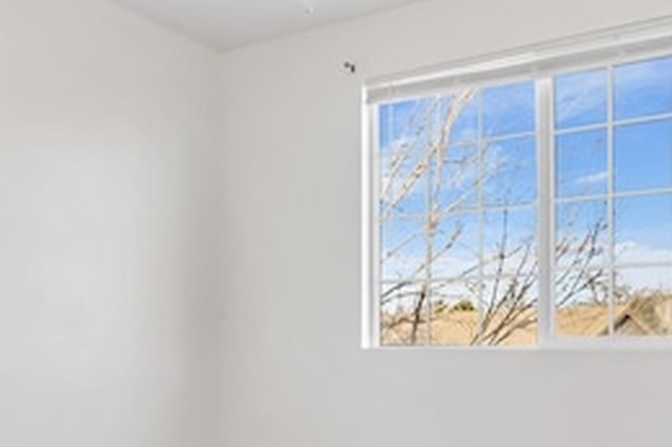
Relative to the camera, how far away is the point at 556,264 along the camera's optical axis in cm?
314

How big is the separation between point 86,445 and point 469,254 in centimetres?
162

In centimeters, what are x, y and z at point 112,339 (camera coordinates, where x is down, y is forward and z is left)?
(45, 311, 86)

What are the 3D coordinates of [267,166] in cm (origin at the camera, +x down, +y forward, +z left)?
(-24, 368, 31)

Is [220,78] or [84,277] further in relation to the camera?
[220,78]

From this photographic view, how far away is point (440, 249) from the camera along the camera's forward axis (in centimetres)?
339

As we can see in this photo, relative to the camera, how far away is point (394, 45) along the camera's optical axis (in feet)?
11.3

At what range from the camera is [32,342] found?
275 cm

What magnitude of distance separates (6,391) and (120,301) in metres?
0.65

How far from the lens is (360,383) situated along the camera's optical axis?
3342mm

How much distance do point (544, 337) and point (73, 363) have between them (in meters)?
1.69

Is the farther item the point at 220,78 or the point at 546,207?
the point at 220,78

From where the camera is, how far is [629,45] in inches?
121

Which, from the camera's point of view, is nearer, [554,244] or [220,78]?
[554,244]

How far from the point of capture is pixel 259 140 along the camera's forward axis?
372 centimetres

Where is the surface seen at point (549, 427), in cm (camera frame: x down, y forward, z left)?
(72, 298, -73)

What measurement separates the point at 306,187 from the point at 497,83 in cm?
83

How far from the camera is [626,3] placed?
3043 millimetres

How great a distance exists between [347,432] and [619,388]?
1.03m

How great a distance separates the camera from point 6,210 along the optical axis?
2715mm

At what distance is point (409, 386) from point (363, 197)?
2.56 feet
